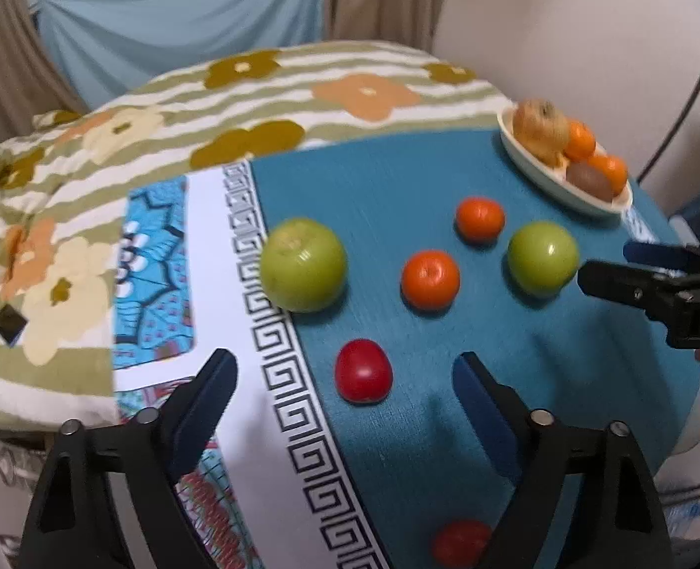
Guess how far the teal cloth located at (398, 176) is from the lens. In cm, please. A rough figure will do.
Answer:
26 cm or so.
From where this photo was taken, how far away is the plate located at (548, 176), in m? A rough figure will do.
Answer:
0.23 m.
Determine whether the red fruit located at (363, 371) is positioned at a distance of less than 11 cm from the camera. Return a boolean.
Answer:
false
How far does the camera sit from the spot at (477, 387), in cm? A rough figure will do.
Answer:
Looks like 9 cm.
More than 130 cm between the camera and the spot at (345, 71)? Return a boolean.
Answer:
false
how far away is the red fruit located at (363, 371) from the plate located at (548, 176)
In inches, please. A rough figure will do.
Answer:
The distance is about 10 in.
